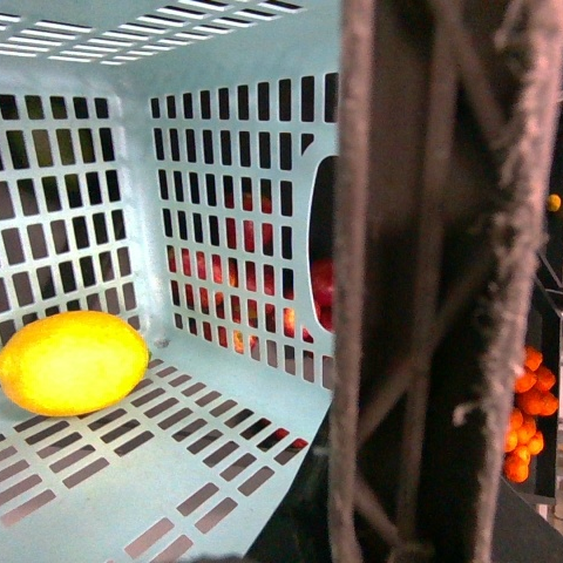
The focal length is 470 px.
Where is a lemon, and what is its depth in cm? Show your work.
Location: (69, 363)
Edge pixels: (57, 315), (85, 413)
Size in the image = sqrt((85 - 57)**2 + (413 - 315)**2) = 102 px
True size ~ 6.0 cm
Distance = focal length * true size / size in the image = 470 * 6.0 / 102 = 27.6 cm
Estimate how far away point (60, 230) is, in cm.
29.1
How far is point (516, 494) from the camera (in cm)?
6.4
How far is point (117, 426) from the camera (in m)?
0.278
